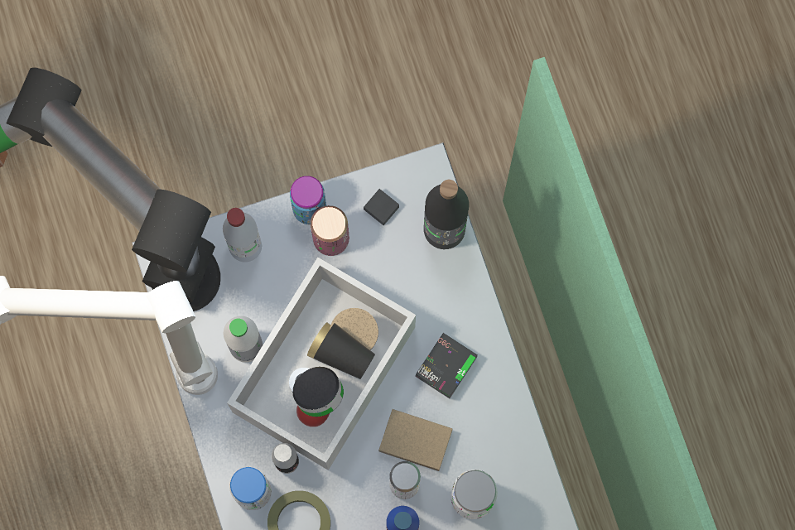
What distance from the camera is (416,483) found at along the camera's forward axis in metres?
3.408

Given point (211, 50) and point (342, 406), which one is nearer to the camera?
point (342, 406)

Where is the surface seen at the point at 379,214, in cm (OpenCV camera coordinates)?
(-3.2, -9.2, 362.0)

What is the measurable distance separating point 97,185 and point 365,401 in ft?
1.994

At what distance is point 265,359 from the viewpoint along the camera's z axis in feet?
11.521

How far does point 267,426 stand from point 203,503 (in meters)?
0.827

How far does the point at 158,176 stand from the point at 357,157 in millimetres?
435

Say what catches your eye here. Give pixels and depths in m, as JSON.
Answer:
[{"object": "bottle", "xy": [243, 339], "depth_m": 3.433}]

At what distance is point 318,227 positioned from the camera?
3.513 m

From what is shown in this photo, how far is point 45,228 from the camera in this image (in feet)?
14.236

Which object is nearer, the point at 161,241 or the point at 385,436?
the point at 161,241

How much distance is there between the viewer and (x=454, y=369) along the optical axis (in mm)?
3555

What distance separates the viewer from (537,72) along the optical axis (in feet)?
11.109

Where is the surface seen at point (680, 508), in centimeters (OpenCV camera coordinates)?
(47.7, 41.0, 337.9)

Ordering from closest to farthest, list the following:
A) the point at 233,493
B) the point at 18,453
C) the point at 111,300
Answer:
the point at 111,300
the point at 233,493
the point at 18,453

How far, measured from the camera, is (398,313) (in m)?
3.498

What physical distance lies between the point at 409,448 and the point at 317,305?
1.016 ft

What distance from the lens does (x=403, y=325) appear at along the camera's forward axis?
3479 millimetres
